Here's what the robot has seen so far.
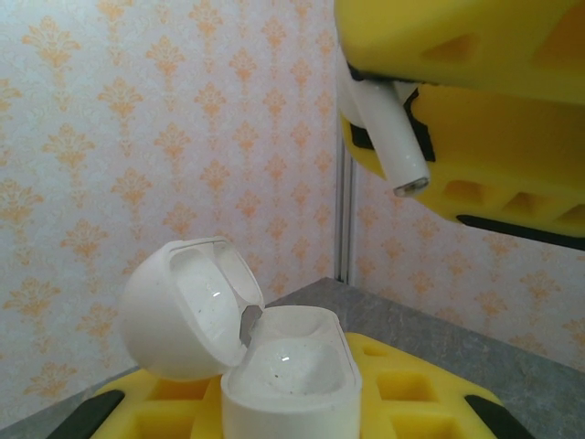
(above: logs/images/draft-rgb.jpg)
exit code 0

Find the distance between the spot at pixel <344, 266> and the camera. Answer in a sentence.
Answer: The camera is 0.896 m from the spot at pixel <344, 266>.
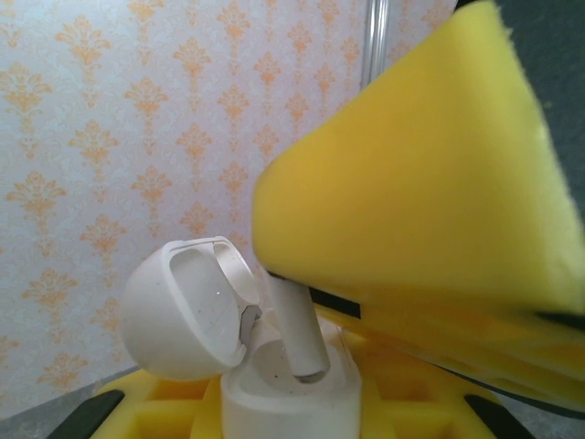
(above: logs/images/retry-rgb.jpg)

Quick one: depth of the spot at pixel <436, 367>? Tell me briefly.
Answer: Close to 0.072 m.
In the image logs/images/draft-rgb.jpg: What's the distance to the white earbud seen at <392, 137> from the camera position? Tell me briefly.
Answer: Around 0.051 m.
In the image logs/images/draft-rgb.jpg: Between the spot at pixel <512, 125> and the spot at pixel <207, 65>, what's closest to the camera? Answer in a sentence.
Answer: The spot at pixel <512, 125> is in front.
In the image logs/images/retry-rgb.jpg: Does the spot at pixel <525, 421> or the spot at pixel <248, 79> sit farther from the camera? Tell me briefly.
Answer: The spot at pixel <248, 79>.
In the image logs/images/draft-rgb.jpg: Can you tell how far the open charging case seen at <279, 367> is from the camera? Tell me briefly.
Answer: Looks like 0.062 m.
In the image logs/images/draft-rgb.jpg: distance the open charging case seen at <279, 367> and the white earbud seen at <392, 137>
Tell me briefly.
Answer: Just about 0.042 m.
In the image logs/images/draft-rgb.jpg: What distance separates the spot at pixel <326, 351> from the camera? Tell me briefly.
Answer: 0.066 m.
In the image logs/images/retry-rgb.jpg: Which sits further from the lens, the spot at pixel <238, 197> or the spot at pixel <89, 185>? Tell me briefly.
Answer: Probably the spot at pixel <238, 197>.
